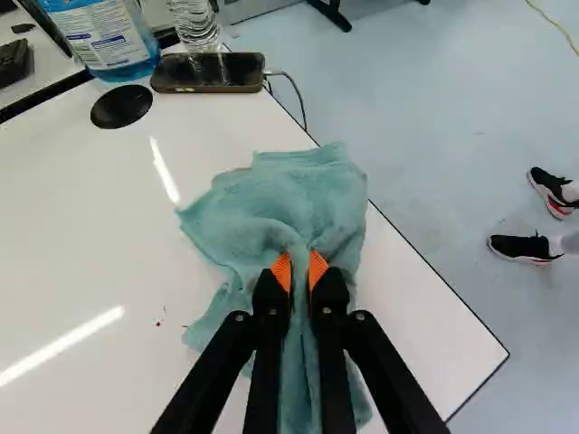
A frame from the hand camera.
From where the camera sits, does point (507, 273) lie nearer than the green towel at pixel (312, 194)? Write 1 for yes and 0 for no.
0
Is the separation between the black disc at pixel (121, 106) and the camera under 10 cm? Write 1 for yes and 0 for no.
0
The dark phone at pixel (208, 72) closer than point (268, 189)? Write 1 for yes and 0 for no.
0
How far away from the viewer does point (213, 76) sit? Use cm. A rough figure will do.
Depth: 31 cm.
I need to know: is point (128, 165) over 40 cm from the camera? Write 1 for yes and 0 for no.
0
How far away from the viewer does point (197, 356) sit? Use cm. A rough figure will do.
Roughly 19 cm.
